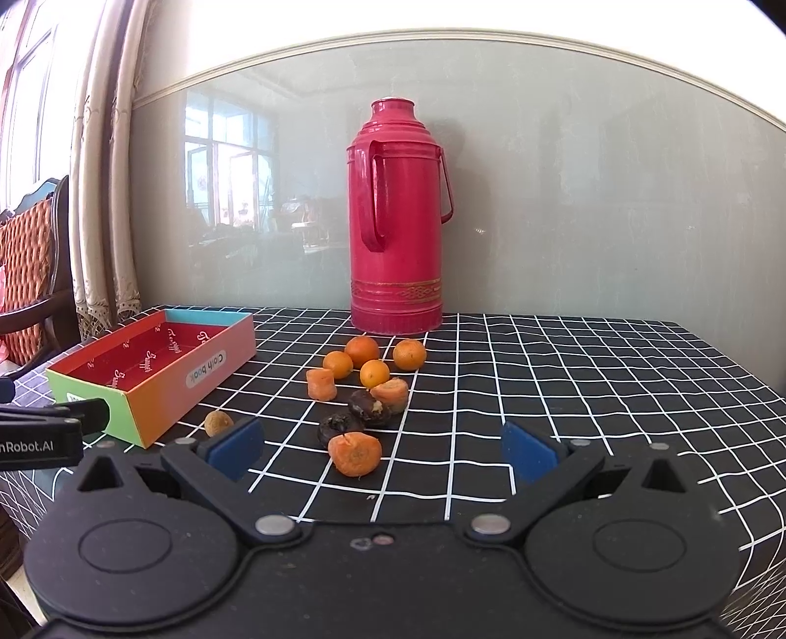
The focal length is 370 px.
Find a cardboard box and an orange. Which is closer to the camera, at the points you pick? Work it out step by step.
Cardboard box: at (176, 338), depth ≈ 48.5 cm
Orange: at (407, 353), depth ≈ 40.4 cm
Compare the depths: 40.4 < 48.5
Closer to the camera: orange
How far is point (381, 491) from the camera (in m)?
0.231
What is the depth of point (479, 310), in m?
0.641
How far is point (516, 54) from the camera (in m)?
0.486
